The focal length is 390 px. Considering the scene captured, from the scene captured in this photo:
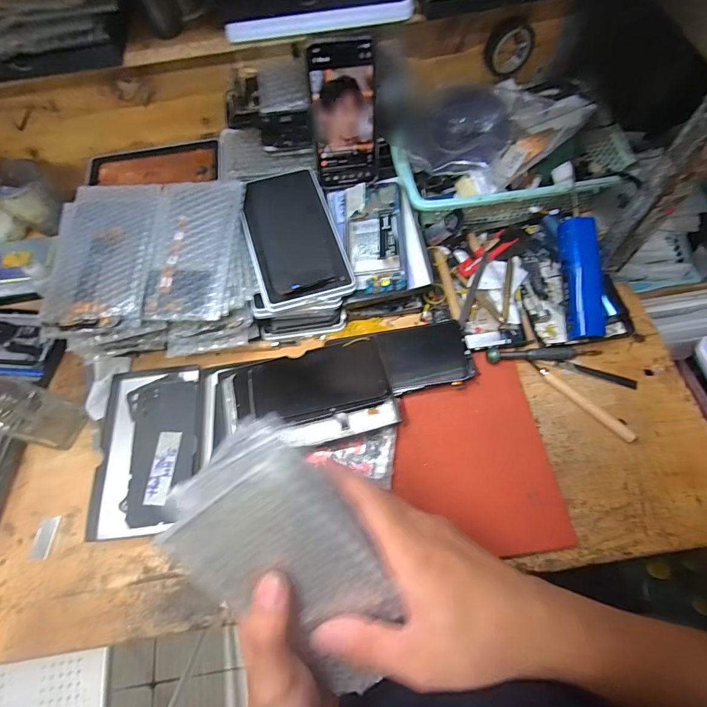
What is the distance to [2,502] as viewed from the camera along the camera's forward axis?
0.416m

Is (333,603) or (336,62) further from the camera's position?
(336,62)

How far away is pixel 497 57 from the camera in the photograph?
1.561 feet

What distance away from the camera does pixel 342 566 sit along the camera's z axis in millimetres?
233

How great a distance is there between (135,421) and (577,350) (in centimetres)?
50.6

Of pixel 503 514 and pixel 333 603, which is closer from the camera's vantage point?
pixel 333 603

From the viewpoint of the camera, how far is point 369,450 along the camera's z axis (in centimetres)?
40.1

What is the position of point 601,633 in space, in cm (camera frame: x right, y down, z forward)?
(14.8, 16.7, 23.3)

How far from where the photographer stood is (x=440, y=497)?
15.11 inches

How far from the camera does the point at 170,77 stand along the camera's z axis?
0.460 m

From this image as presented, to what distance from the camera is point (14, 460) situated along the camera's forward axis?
1.416 ft

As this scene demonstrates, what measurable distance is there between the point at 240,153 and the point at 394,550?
49.1cm

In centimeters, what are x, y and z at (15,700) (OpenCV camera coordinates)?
(-51.0, 52.3, 58.9)

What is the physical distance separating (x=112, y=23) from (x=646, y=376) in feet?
2.122

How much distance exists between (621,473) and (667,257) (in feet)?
1.377

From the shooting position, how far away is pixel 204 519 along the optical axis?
0.221 metres

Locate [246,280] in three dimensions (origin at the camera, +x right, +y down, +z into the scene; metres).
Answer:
(-0.117, -0.079, 0.424)

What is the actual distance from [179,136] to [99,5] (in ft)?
0.614

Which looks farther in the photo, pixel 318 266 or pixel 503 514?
pixel 318 266

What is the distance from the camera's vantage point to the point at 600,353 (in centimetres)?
43.9

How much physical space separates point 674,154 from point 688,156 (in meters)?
0.012
